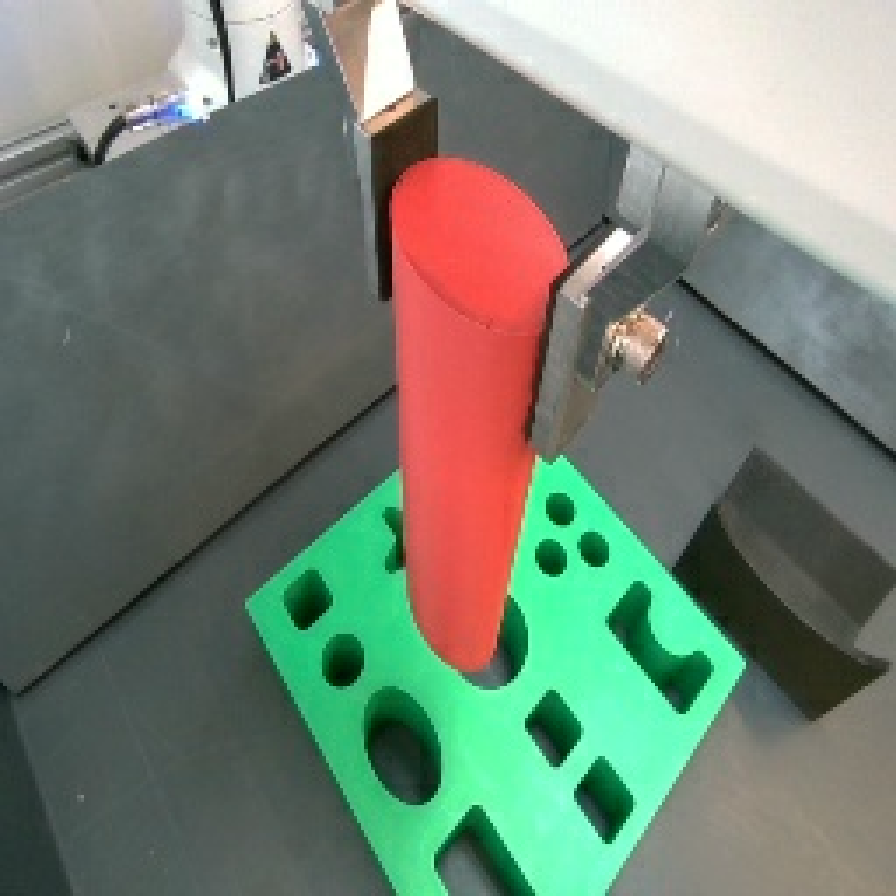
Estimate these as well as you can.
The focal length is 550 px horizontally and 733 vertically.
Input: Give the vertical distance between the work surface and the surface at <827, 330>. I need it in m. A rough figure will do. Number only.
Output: 0.05
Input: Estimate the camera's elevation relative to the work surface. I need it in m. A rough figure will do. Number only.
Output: 0.38
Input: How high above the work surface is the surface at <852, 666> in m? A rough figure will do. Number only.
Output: 0.06
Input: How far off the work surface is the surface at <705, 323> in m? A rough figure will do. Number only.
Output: 0.00
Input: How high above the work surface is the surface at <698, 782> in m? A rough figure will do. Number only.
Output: 0.00
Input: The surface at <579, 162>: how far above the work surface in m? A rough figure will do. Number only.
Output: 0.06
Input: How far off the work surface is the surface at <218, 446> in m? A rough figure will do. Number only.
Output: 0.04
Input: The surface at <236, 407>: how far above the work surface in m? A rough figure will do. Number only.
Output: 0.05
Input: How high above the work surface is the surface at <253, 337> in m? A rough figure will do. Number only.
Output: 0.07
